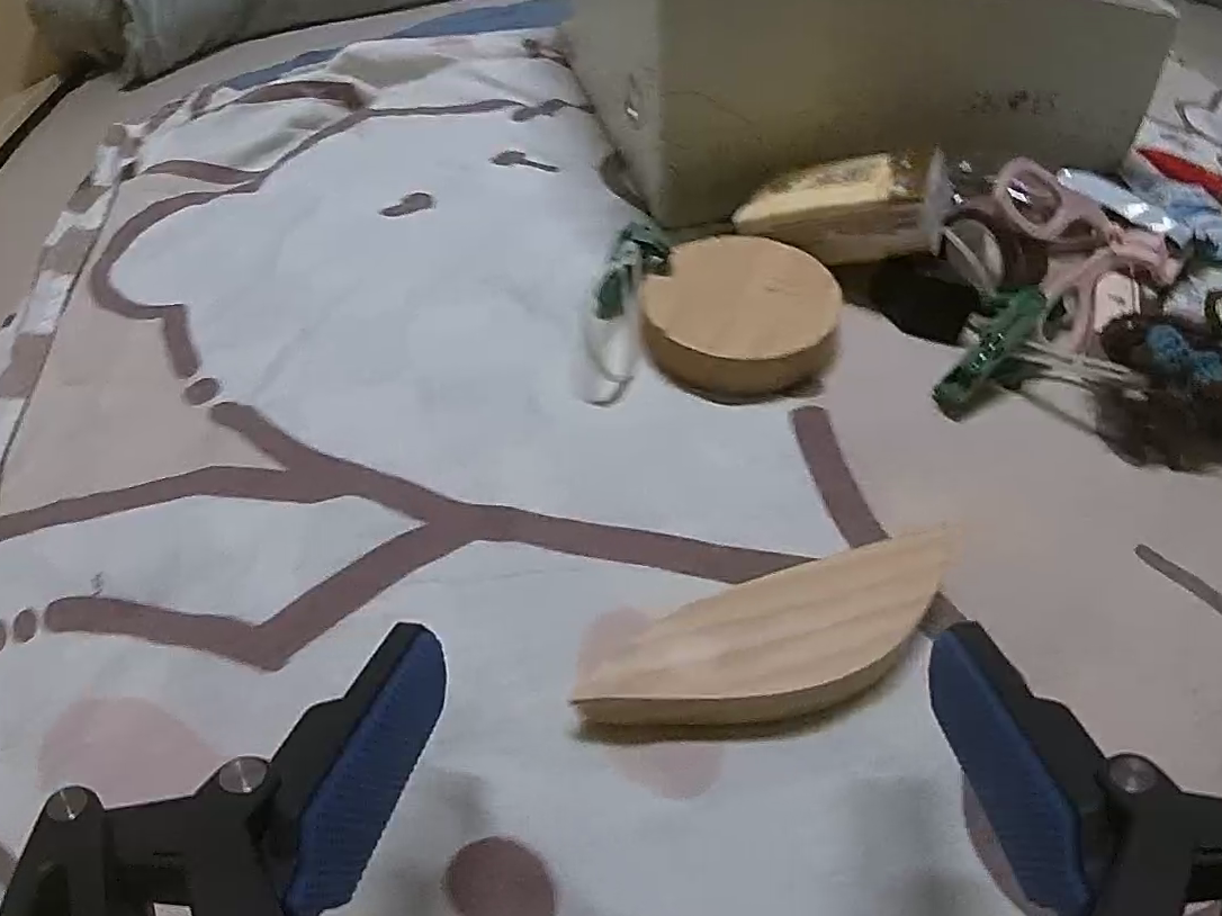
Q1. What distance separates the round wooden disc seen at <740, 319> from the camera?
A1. 21.6 cm

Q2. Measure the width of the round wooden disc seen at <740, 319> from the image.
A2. 6.3 cm

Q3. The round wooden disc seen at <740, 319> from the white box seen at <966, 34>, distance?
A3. 17.1 cm

